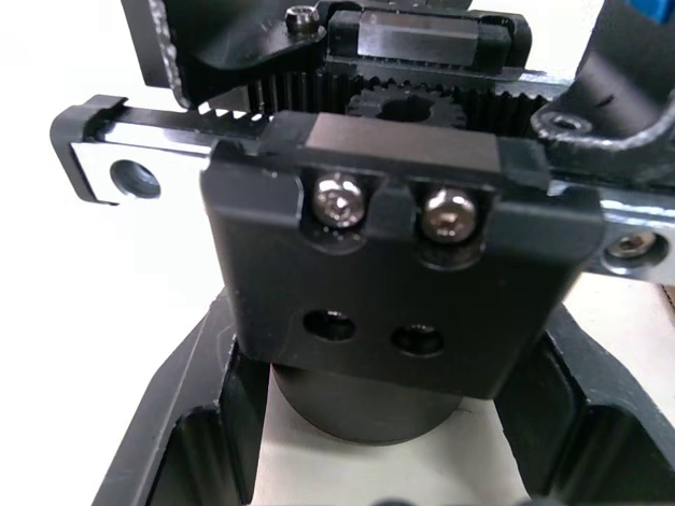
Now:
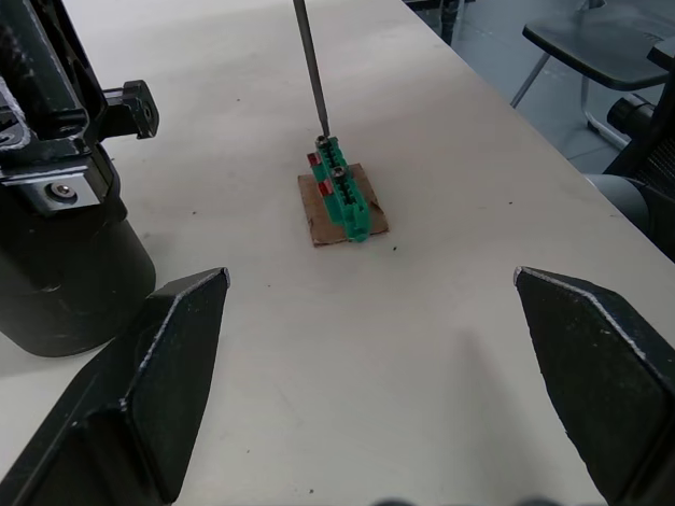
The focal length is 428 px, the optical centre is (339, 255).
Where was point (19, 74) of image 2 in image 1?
moved
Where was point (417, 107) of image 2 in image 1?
out of view
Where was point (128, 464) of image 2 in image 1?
on the gripper
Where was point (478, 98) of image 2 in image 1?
out of view
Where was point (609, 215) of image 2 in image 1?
out of view
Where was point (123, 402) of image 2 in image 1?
on the gripper
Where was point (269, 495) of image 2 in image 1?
out of view
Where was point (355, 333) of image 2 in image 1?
out of view
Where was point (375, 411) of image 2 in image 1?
out of view
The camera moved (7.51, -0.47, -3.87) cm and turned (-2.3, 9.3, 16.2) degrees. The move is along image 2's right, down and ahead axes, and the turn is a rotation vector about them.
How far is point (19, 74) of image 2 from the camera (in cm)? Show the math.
Match in image 1: it moved, so can't triangulate
Estimated depth ≈ 8.1 cm
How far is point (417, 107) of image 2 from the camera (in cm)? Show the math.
Match in image 1: out of view, so can't triangulate
Estimated depth ≈ 20.8 cm
